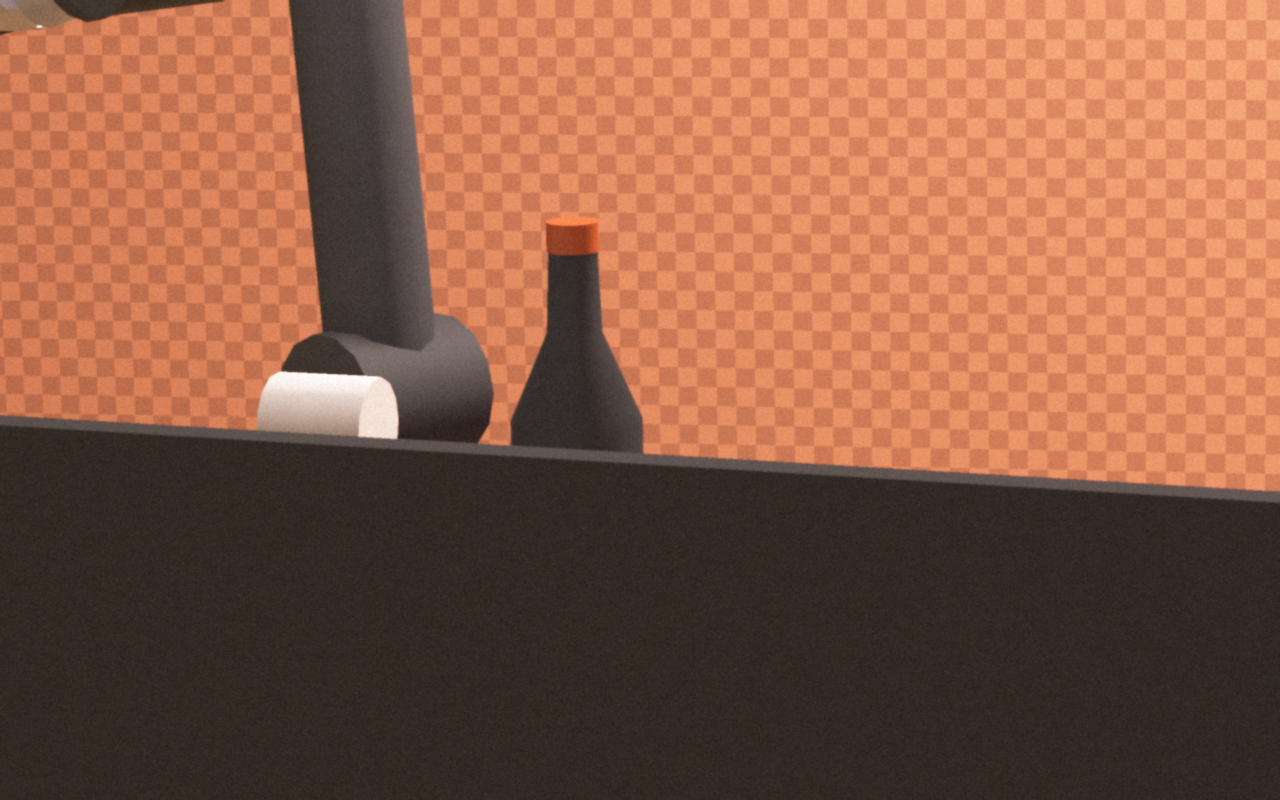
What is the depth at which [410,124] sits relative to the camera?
3.054 metres

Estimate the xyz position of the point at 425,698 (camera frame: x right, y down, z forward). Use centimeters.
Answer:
(-9.0, 12.5, 220.6)

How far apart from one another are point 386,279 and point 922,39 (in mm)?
2039

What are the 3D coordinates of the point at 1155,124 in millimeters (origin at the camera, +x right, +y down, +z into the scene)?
(491, -262, 4995)

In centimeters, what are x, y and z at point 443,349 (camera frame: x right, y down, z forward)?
(-11.5, -3.0, 306.9)

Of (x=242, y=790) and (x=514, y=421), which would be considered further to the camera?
(x=514, y=421)

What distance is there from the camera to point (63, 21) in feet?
10.722

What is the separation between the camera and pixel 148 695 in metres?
2.254

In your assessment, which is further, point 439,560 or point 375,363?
point 375,363

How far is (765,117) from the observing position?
5.064 meters

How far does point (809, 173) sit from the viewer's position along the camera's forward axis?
16.624 feet

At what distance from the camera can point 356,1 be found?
3.025 metres

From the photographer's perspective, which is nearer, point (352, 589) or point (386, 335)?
point (352, 589)

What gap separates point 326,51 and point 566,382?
9.65 inches

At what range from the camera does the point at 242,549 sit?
222.4 cm

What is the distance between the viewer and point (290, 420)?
8.965 feet

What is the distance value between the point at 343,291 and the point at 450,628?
87.2cm

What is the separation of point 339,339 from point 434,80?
209.9 centimetres

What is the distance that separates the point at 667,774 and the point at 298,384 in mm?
623

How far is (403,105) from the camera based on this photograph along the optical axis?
9.999ft

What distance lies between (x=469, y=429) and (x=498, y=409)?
208.9 cm
